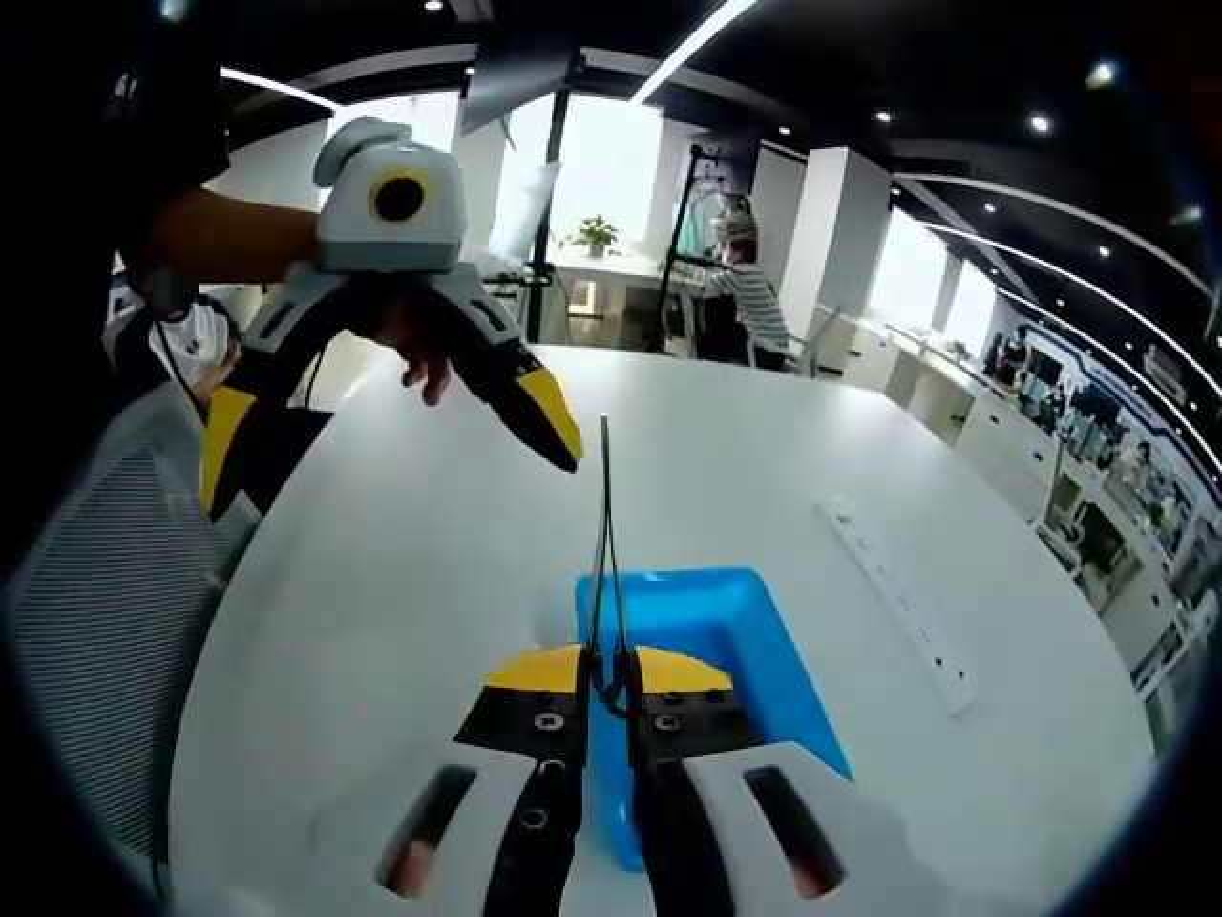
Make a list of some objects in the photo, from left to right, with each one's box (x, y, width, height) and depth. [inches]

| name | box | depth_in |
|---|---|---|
| blue plastic tray | [575, 567, 277, 304] | 10.4 |
| green potted plant | [577, 214, 42, 44] | 107.2 |
| white office chair | [748, 306, 96, 72] | 73.0 |
| white cabinet | [842, 325, 59, 67] | 105.5 |

